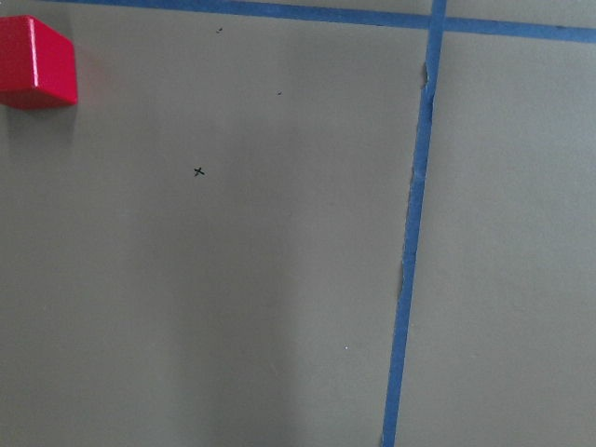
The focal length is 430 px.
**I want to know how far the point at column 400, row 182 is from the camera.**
323 millimeters

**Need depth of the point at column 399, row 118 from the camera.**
320 millimeters

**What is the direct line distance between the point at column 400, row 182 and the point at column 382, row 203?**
21 millimeters

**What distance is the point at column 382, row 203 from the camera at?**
324 millimeters

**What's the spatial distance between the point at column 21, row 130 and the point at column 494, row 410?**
427 millimeters

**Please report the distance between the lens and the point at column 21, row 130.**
338 millimeters

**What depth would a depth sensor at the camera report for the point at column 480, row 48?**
314 millimeters

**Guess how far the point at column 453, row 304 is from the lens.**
326 millimeters

